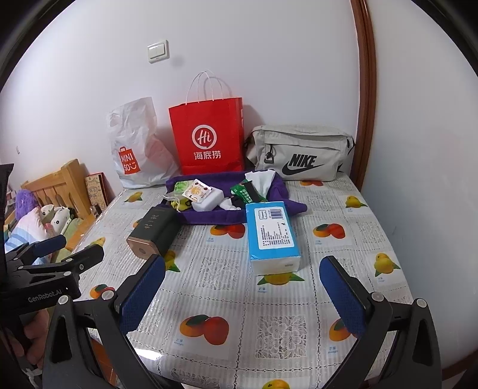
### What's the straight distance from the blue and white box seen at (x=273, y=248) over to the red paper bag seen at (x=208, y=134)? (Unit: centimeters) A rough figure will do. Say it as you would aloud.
forty-three centimetres

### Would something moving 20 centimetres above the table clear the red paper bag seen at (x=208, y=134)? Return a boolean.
false

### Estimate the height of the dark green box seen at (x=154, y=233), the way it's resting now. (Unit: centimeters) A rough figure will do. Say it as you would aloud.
six centimetres

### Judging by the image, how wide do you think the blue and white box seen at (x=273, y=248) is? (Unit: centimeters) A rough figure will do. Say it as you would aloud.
nine centimetres

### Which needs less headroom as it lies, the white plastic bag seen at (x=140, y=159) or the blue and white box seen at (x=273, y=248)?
the blue and white box

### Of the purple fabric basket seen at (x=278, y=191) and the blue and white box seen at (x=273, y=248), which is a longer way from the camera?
the purple fabric basket

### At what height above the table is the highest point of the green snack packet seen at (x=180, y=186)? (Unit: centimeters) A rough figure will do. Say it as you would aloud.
six centimetres

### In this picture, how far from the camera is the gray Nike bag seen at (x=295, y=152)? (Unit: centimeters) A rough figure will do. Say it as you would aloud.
fifty-six centimetres

